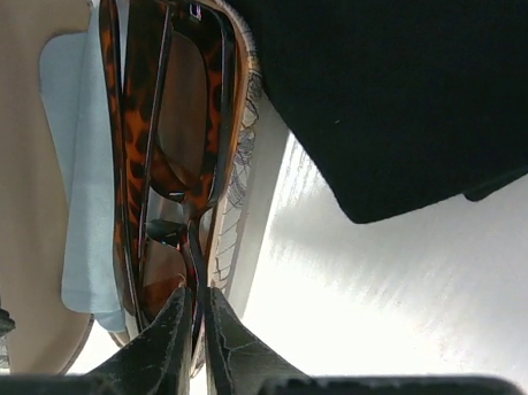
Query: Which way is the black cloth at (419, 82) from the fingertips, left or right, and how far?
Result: right 5.1 centimetres
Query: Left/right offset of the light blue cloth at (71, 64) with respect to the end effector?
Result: left 4.0 centimetres
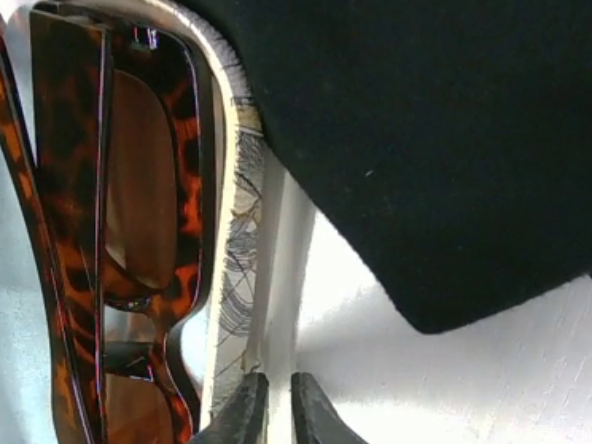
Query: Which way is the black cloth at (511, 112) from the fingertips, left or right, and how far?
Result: right 3.2 centimetres
